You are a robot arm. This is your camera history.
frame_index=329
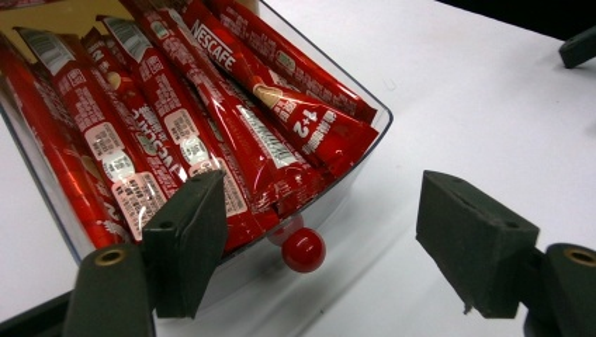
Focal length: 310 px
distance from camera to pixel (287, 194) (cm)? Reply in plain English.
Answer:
The camera is 11.7 centimeters from pixel (287, 194).
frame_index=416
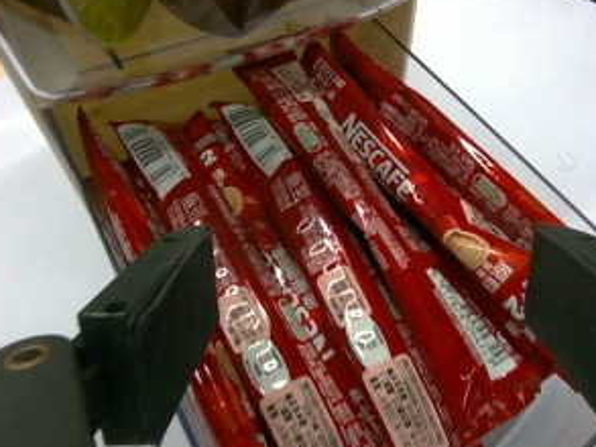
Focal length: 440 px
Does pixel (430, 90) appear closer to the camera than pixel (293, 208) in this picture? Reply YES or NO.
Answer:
NO
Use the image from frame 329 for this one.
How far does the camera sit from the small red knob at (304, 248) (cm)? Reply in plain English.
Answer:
It's 12.1 centimeters away.
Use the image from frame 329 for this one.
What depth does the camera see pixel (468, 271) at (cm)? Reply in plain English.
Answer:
Roughly 7.3 centimeters from the viewpoint.
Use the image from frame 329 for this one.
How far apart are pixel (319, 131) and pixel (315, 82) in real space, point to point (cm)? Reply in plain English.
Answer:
Roughly 2.8 centimeters.
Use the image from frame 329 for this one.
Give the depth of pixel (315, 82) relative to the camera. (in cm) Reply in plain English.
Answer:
That's 14.2 centimeters.
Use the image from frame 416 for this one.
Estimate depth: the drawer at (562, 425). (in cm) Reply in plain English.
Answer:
Depth: 14.9 centimeters.
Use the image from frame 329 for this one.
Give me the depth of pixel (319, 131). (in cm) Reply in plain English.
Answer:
About 12.8 centimeters.
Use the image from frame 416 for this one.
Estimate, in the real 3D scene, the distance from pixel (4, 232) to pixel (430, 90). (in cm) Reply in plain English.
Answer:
My estimate is 25.7 centimeters.
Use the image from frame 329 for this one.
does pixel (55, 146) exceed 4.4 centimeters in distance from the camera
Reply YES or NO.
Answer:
YES
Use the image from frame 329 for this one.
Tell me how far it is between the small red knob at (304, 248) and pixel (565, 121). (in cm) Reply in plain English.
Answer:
Around 22.7 centimeters, point to point.
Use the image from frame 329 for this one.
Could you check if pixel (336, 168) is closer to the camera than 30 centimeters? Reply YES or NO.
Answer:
YES
